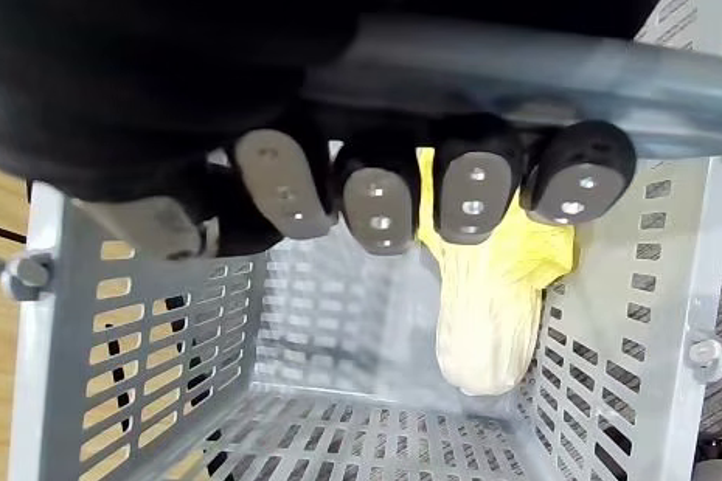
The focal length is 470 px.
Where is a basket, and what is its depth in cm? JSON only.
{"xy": [241, 430], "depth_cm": 29.1}
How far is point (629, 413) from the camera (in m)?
0.194
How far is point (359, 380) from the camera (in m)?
0.363
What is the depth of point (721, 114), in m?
0.067
